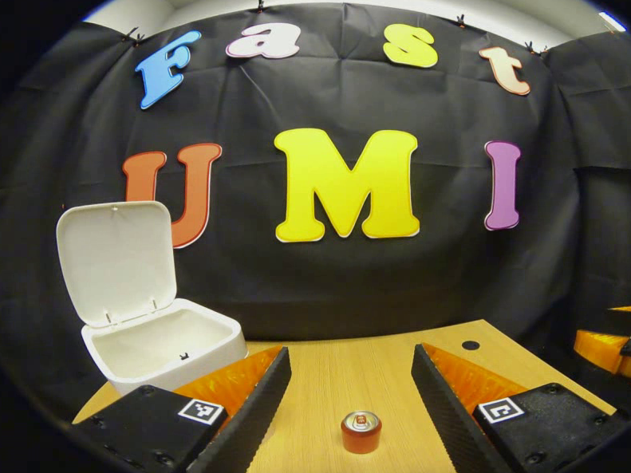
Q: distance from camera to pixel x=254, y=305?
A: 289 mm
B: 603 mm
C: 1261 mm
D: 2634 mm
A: B
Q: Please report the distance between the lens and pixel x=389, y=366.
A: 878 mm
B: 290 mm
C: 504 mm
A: C
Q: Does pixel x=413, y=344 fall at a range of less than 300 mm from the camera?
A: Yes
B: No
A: B
